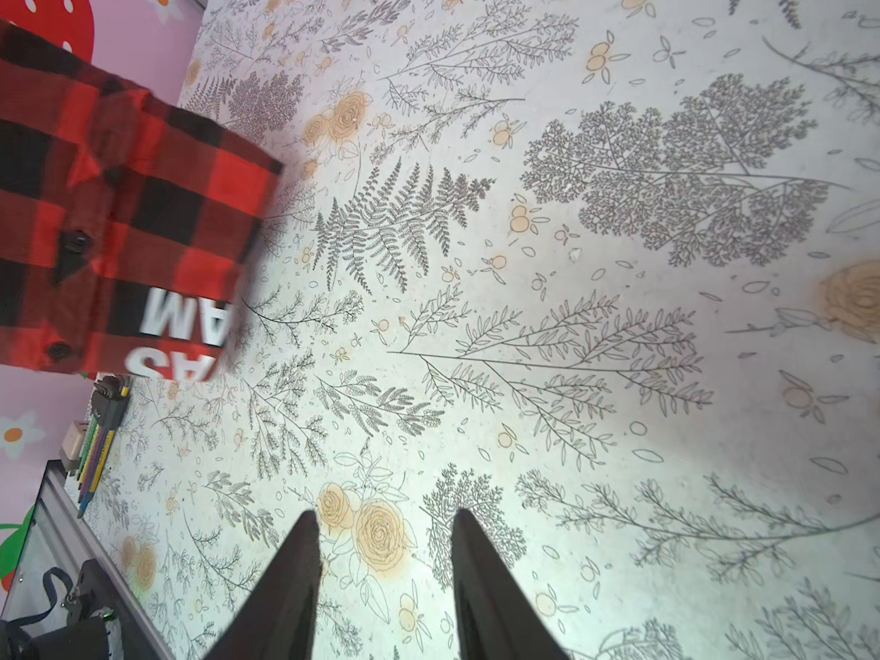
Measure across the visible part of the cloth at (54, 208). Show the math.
True span ≈ 20.9 cm
Endpoints: (31, 368), (76, 57)
Apparent span = √((76 - 31)² + (368 - 57)²) = 314 px
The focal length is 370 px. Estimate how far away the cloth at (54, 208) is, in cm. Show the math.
Depth = focal length · true span / apparent span = 370 · 20.9 / 314 = 24.6 cm
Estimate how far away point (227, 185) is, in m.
0.302
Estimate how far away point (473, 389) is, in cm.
21.9
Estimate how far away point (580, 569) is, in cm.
17.4
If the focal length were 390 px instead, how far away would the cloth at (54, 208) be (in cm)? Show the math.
Depth = focal length · true span / apparent span = 390 · 20.9 / 314 = 26.0 cm
